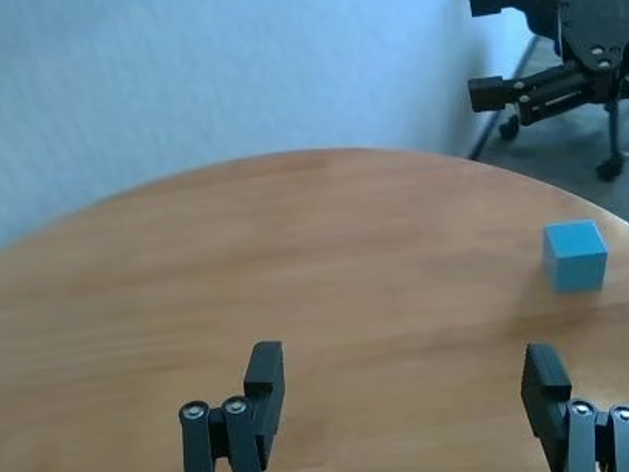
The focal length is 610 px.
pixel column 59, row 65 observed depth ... 541 mm
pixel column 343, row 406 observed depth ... 331 mm
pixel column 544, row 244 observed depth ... 366 mm
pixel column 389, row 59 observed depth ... 1153 mm
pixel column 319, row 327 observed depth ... 377 mm
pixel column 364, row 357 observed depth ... 353 mm
